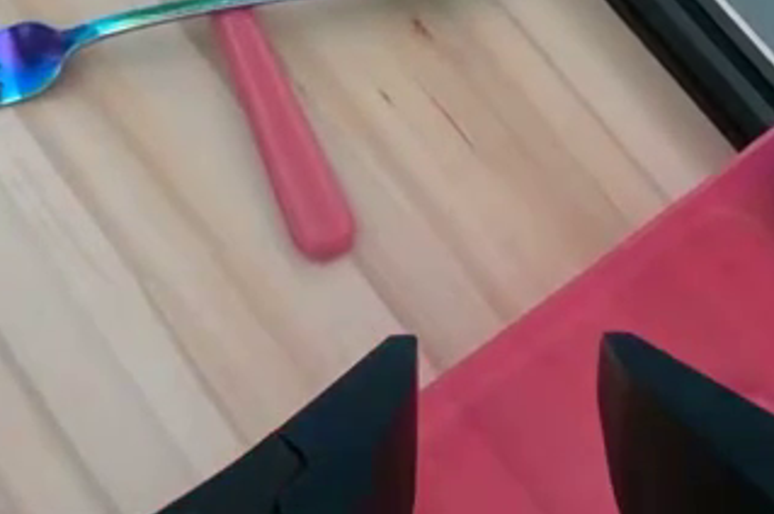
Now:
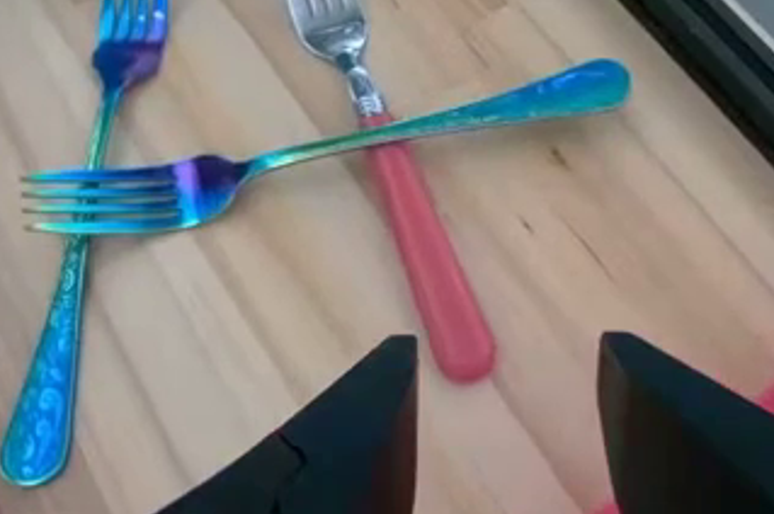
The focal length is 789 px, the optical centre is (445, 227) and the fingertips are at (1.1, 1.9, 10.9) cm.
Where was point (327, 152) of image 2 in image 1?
[165, 18]
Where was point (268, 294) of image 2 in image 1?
[103, 173]
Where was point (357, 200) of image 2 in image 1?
[201, 70]
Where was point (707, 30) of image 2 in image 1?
out of view
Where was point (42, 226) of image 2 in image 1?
out of view
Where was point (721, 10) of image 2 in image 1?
out of view
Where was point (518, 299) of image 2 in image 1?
[377, 172]
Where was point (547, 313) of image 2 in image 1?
[408, 188]
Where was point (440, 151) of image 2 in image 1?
[292, 18]
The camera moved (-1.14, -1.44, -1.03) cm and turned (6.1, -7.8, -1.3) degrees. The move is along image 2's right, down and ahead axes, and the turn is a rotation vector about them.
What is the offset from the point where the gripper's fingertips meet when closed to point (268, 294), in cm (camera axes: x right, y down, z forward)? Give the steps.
Same point in image 1: (103, 173)
Lens distortion: small
Corrected for the turn = (103, 173) rotated by (-6.1, 7.8, 1.3) degrees = (225, 252)
Disparity in x = 225 - 268 = -43 px
Pixels from centre = 225 - 445 = -220 px
Depth = (focal length * move right - pixels from centre * move ahead) / disparity = (789 * (-1.14) - (-220) * (-1.03)) / (-43) = (-899.46 - 226.6) / (-43) = -1126.06 / (-43) = 26.2 cm
Right of the camera = (x - centre x) * depth / focal length = (268 - 445) * 26.2 / 789 = -5.9 cm
Down from the camera = (y - centre y) * depth / focal length = (294 - 227) * 26.2 / 789 = 2.2 cm
From the fingertips = (right, down, depth) - fingertips = (-5.9, 2.2, 26.2) - (1.1, 1.9, 10.9) = (-7.0, 0.3, 15.3) cm
Is that point where the fingertips would close? no
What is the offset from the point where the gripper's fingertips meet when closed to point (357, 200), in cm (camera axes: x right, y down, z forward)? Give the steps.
Same point in image 1: (201, 70)
Lens distortion: small
Corrected for the turn = (201, 70) rotated by (-6.1, 7.8, 1.3) degrees = (320, 155)
Disparity in y = 155 - 200 = -45 px
Pixels from centre = 155 - 227 = -72 px
Depth = (focal length * move down - pixels from centre * move ahead) / disparity = (789 * (-1.44) - (-72) * (-1.03)) / (-45) = (-1136.16 - 74.16) / (-45) = -1210.32 / (-45) = 26.9 cm
Right of the camera = (x - centre x) * depth / focal length = (357 - 445) * 26.9 / 789 = -3.0 cm
Down from the camera = (y - centre y) * depth / focal length = (200 - 227) * 26.9 / 789 = -0.9 cm
From the fingertips = (right, down, depth) - fingertips = (-3.0, -0.9, 26.9) - (1.1, 1.9, 10.9) = (-4.1, -2.8, 16.0) cm
Is that point where the fingertips would close? no
